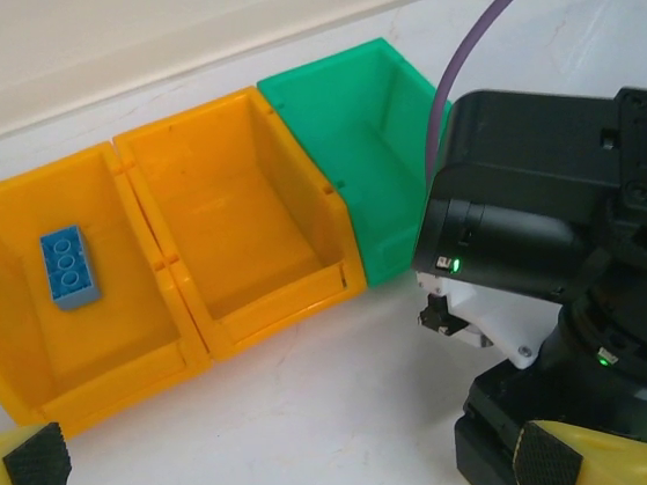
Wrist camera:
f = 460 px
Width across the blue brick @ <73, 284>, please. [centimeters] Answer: 3.3 centimeters.
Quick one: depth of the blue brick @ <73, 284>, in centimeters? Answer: 33.9 centimeters.
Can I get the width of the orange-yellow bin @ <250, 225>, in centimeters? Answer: 11.9 centimeters.
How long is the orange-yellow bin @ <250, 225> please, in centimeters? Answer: 18.0 centimeters.
